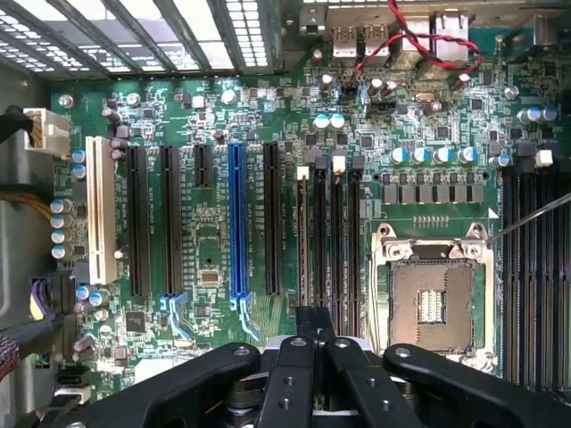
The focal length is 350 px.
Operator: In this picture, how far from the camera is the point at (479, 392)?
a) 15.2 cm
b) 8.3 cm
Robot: b) 8.3 cm
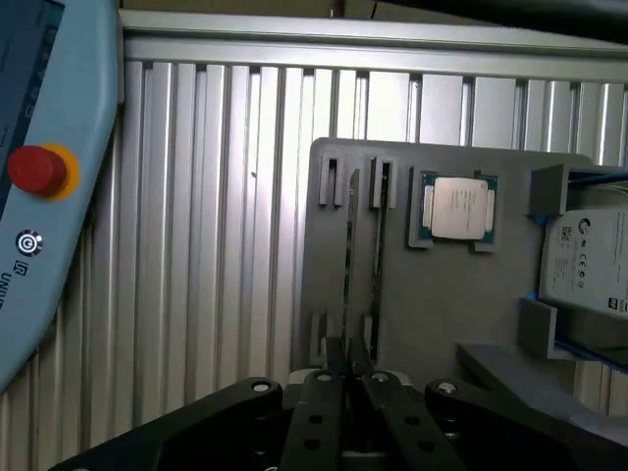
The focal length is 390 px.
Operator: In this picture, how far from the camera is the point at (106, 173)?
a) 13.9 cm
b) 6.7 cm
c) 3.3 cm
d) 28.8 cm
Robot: d) 28.8 cm
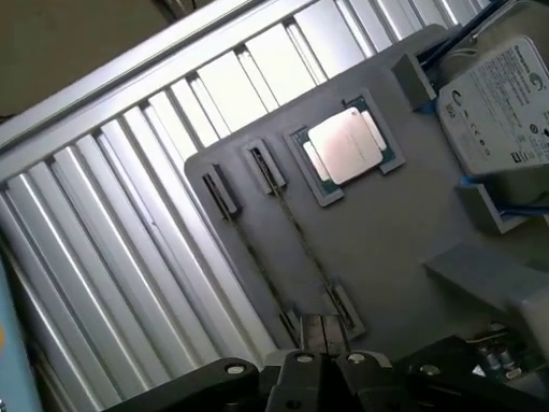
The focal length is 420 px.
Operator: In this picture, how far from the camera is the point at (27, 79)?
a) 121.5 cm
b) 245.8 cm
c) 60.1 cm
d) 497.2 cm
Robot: a) 121.5 cm
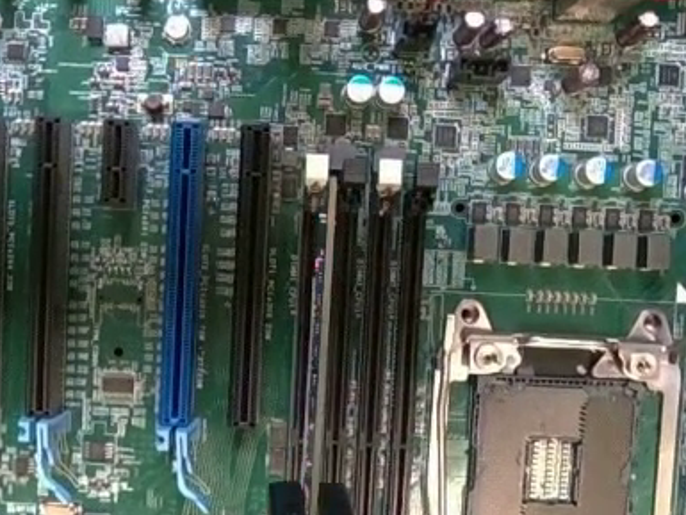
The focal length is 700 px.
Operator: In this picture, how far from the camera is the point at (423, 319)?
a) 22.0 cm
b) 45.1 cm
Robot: a) 22.0 cm
